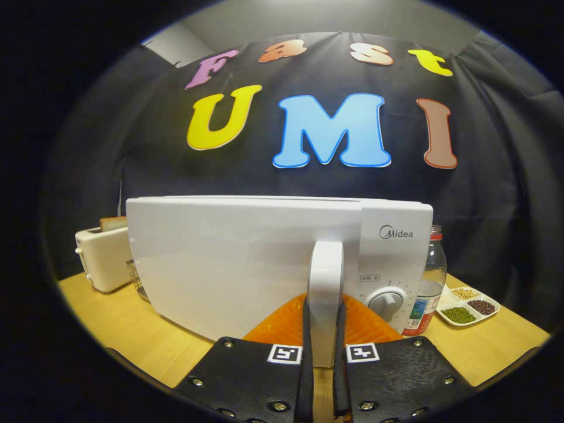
- If I'm looking through this camera, how far away is the white divided tray seen at column 467, row 305?
- Estimated at 7.7 inches.
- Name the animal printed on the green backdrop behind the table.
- The backdrop is black and has colorful letters on it, not an animal.
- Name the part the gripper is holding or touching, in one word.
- Handle
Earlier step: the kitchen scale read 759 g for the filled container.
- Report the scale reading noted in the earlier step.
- 759 g
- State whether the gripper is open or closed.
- Closed around something
- From the camera's viewpoint, is pixel column 448, row 218 closer in than the control panel seen at column 395, row 258? (yes/no)
- No.
- How far away does pixel column 399, row 88 sit from the point where this was shot?
- Pixel column 399, row 88 sits about 17.3 inches away.
